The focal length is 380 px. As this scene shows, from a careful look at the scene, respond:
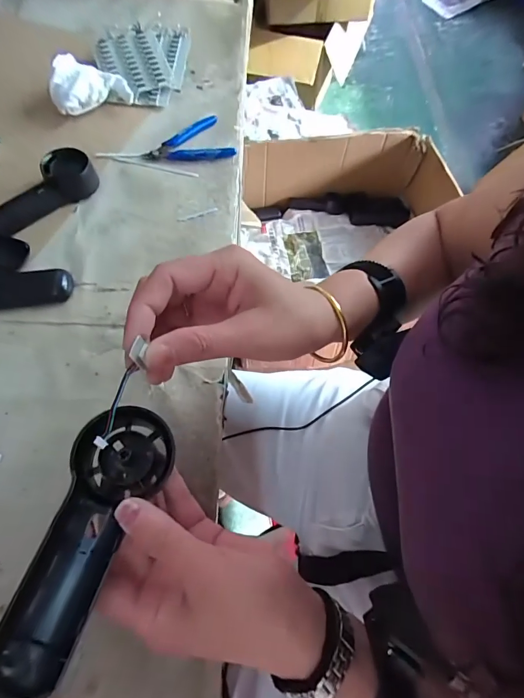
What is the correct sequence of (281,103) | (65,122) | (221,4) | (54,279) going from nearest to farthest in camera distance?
(54,279) → (65,122) → (221,4) → (281,103)

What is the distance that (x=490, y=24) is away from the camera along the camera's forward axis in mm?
1925

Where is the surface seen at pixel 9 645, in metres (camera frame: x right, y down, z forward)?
(-0.131, 0.154, 0.199)

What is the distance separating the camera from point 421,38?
1992 mm

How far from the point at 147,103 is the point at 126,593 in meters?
0.62

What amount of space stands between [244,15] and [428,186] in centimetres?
55.3

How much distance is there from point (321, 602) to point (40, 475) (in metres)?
0.25

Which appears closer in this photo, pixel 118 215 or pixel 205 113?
pixel 118 215

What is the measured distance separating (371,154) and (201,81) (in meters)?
0.48

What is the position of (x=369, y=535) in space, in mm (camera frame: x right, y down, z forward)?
(98, 170, 349)

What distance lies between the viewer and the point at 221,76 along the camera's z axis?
600mm

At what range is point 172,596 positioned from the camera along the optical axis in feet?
0.73

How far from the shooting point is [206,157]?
0.52 meters

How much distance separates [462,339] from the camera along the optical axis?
19.3cm

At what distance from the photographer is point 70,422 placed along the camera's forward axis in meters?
0.36

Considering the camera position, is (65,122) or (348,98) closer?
(65,122)

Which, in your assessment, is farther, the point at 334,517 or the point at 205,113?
the point at 205,113

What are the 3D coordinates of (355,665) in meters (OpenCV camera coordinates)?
(0.056, 0.191, 0.231)

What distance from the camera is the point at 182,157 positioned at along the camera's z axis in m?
0.52

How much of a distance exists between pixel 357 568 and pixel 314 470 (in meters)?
0.11

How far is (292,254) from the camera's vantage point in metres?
0.93

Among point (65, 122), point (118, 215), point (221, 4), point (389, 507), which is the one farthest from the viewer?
point (221, 4)

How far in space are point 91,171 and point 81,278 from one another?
0.486ft
